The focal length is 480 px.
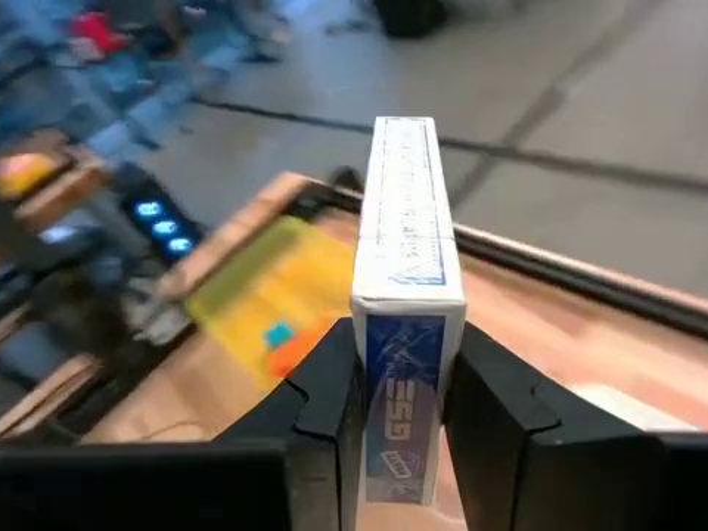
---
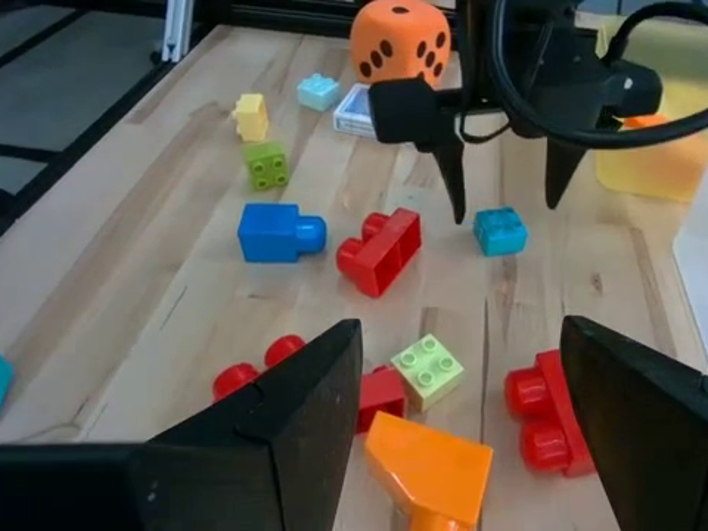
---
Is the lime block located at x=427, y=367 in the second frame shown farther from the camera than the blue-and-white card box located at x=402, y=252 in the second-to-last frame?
Yep.
